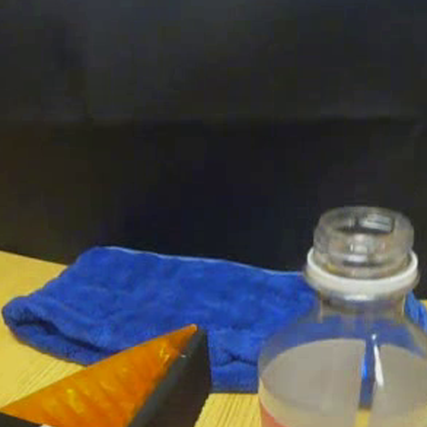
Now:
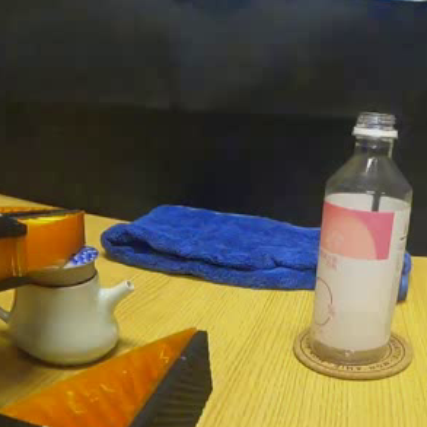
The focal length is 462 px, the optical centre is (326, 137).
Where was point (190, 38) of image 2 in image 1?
[97, 21]
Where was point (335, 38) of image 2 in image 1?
[308, 4]
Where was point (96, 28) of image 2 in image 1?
out of view
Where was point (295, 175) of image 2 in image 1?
[262, 207]
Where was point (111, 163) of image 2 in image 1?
[25, 199]
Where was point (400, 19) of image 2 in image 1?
out of view
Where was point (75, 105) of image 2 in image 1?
out of view
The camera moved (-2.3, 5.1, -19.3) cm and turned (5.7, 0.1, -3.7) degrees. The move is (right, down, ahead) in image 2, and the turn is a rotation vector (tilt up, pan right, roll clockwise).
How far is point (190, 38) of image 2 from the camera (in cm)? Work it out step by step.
Match in image 1: (97, 21)
Lens distortion: too large to triangulate
Depth ~ 56.5 cm
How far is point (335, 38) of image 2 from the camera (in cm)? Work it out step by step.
Match in image 1: (308, 4)
Lens distortion: too large to triangulate
Depth ~ 56.9 cm
